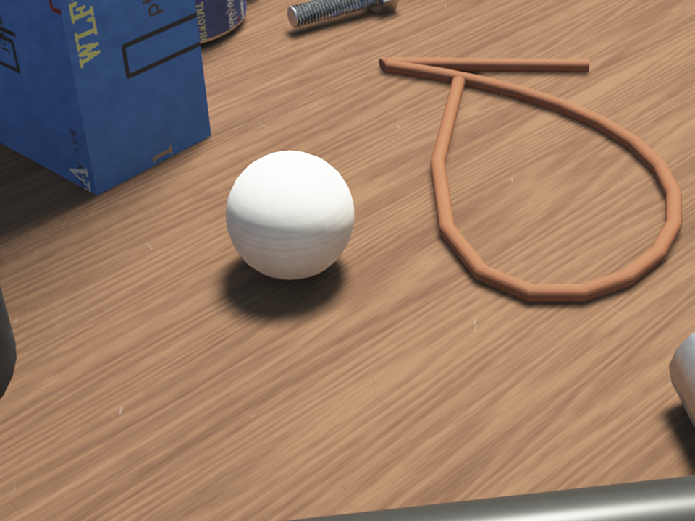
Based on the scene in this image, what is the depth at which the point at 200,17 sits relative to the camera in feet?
1.596

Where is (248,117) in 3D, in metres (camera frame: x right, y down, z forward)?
(-0.039, -0.056, 0.445)

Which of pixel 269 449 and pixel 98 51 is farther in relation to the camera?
pixel 98 51

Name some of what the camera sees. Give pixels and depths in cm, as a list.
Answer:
- bolt (334, 9): 50.7 cm

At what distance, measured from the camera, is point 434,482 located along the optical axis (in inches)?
11.26

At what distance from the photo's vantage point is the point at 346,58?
19.10 inches

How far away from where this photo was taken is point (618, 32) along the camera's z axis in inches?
19.55

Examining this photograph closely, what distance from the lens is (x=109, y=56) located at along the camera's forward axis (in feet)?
1.253

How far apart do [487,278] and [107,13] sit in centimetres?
15.3

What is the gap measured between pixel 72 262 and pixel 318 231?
0.089 m

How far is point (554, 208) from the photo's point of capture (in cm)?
38.6

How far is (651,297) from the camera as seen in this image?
1.129 ft

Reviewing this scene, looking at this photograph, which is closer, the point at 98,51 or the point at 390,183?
the point at 98,51

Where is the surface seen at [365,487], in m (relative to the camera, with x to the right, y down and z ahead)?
(0.005, 0.057, 0.286)

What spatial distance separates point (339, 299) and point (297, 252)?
0.023 metres

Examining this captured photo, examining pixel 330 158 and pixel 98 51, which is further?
pixel 330 158

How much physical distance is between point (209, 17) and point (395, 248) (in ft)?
0.571

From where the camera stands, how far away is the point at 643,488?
0.249 metres
